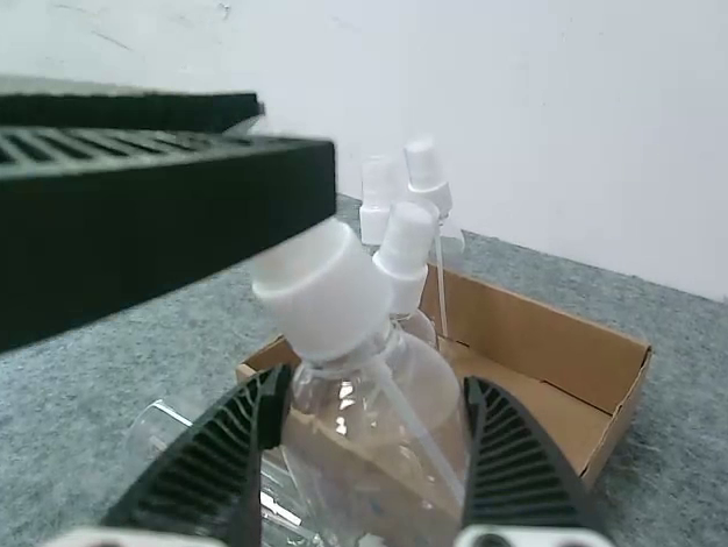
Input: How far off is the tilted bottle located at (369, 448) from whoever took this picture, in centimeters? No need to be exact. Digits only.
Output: 10
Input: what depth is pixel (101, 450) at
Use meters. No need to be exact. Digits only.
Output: 0.28
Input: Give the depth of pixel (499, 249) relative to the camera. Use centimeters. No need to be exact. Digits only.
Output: 48
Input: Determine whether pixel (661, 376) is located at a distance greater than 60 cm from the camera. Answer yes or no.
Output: no
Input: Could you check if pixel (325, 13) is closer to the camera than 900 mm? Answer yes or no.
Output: yes
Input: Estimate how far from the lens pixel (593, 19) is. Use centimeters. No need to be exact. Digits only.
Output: 39
